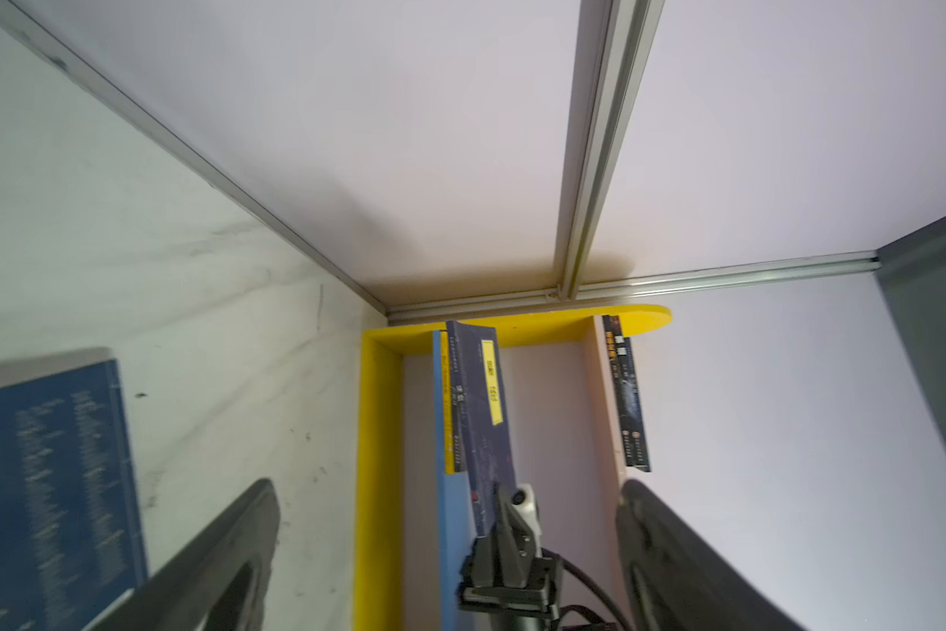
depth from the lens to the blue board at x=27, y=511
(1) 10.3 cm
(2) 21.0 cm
2
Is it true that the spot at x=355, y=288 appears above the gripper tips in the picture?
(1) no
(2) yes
2
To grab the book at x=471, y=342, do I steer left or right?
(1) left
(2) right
2
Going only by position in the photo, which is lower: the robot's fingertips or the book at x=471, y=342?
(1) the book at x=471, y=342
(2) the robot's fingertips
2
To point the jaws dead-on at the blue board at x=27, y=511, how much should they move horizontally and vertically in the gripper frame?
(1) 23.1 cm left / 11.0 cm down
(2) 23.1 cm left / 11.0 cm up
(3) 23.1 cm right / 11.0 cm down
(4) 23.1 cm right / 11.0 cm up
1
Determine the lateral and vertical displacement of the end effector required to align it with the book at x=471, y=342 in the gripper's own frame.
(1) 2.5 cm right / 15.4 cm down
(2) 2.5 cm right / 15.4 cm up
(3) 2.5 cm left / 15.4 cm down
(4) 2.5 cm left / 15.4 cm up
1
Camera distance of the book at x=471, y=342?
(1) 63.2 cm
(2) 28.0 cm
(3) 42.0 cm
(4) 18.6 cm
3
